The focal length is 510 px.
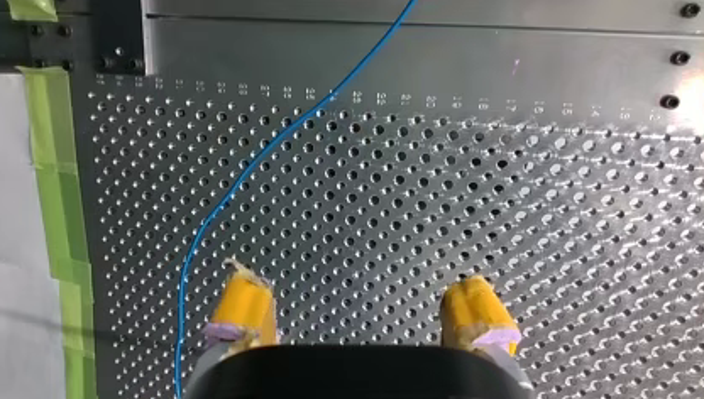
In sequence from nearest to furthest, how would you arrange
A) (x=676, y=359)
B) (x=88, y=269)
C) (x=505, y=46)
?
(x=505, y=46)
(x=676, y=359)
(x=88, y=269)

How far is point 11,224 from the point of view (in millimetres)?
540

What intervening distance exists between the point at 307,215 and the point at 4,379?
18.48 inches

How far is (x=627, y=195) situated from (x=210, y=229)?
0.354 m

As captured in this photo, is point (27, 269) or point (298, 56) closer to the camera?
point (298, 56)

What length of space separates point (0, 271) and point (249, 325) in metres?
0.584

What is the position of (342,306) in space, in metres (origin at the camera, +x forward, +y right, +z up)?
(0.467, -0.009, -0.099)

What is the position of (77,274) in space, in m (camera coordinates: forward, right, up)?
(0.533, -0.287, -0.079)

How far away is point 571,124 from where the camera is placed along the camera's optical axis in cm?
38.2

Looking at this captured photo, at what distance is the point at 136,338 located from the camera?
535mm

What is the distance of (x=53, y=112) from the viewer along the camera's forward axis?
0.489 metres

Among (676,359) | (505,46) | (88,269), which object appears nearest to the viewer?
(505,46)

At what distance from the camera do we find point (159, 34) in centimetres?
44.3

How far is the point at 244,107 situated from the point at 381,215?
0.150 m

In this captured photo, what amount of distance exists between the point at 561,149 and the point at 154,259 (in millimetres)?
384

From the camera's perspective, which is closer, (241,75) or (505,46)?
(505,46)

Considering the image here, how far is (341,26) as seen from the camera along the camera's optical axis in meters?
0.405

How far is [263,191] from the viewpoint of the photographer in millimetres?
458

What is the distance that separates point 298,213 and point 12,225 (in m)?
0.323

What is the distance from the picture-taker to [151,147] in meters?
0.473

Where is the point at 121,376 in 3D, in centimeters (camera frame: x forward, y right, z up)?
(55.6, -25.3, -19.4)

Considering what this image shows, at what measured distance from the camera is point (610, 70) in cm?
36.7
